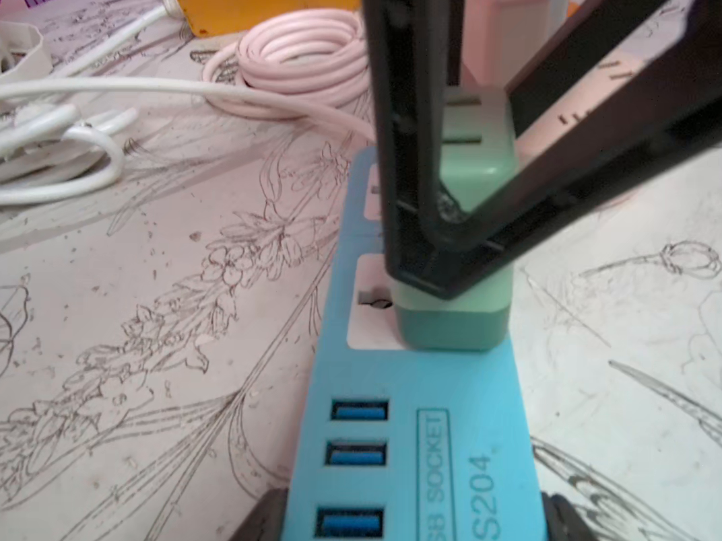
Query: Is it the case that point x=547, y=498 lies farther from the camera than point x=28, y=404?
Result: Nope
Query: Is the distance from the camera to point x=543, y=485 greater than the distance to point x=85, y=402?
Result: Nope
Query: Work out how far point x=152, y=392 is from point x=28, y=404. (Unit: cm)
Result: 4.0 centimetres
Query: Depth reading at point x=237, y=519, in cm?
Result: 12.6 centimetres
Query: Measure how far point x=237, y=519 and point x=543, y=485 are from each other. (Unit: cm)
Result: 8.2 centimetres
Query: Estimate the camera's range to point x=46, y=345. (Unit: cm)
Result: 17.7 centimetres
